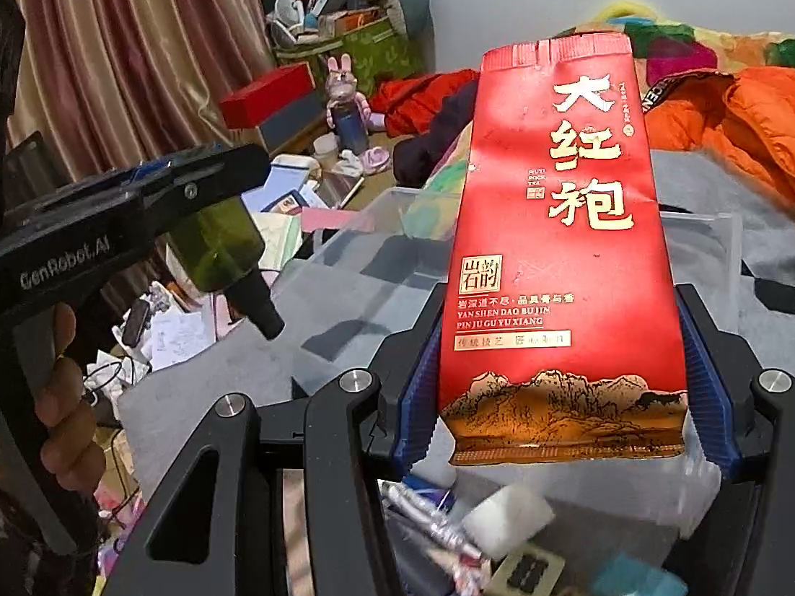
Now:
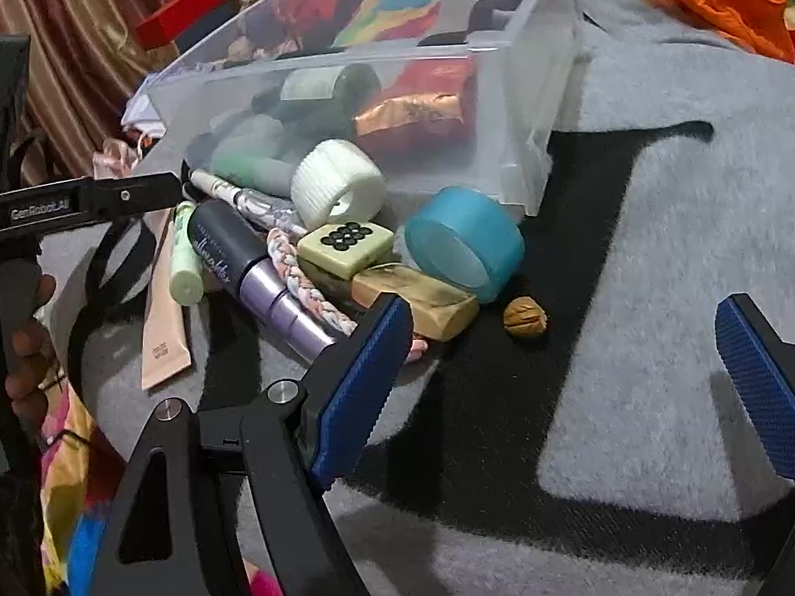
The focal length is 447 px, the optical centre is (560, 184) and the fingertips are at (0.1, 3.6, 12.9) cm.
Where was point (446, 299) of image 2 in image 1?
out of view
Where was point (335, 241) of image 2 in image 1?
[520, 582]
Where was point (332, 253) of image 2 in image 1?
out of view
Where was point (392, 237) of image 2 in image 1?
[564, 567]
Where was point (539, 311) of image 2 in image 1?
out of view
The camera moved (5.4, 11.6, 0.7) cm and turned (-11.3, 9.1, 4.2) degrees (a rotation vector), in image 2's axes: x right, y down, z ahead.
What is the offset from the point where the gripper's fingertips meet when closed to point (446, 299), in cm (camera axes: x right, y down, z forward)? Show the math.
Match in image 1: out of view, so can't triangulate
Depth ≈ 13.9 cm
Right of the camera ≈ -3.7 cm
Down from the camera ≈ 3.7 cm
From the fingertips = (right, down, depth) − fingertips = (-3.7, 3.7, 13.9) − (0.1, 3.6, 12.9) = (-3.8, 0.1, 1.0) cm
Would the fingertips close on that exact spot? maybe
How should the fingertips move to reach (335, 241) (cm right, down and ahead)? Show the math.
Match in image 1: (520, 582)
Lens distortion: too large to triangulate
Depth ≈ 14.8 cm
Right of the camera ≈ -8.2 cm
Down from the camera ≈ 2.1 cm
From the fingertips = (right, down, depth) − fingertips = (-8.2, 2.1, 14.8) − (0.1, 3.6, 12.9) = (-8.3, -1.5, 1.9) cm
Would the fingertips close on that exact spot? no
